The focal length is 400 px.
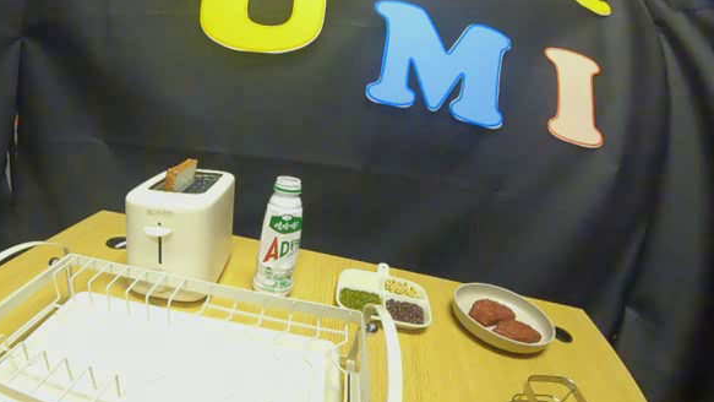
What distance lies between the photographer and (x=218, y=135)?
878 millimetres

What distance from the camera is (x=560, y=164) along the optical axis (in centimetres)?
96.5

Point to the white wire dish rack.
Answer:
[163, 360]

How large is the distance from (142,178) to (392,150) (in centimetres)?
59.6

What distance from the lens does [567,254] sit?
0.972 m

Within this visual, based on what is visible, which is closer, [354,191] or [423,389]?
[423,389]

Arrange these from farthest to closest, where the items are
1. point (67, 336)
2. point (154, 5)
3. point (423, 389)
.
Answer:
point (154, 5) → point (423, 389) → point (67, 336)

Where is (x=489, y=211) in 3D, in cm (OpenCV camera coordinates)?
(33.7, 1.6, 98.3)

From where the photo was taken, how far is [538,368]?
1.732 ft

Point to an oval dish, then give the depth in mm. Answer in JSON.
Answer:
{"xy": [503, 318], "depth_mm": 642}

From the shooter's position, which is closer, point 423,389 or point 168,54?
point 423,389

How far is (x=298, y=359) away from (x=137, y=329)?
0.200 m

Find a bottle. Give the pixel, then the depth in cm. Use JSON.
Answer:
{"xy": [279, 238], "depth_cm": 53.8}

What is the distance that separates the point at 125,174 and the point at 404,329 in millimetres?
744

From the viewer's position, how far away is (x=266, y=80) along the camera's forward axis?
873 millimetres

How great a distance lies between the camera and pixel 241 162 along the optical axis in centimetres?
89.9

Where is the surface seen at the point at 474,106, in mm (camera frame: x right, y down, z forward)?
(303, -275, 950)

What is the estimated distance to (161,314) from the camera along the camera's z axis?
0.441m

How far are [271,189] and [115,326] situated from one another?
57.5 centimetres

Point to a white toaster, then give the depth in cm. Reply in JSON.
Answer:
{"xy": [179, 226], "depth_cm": 46.2}

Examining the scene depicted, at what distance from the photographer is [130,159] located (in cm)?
84.5
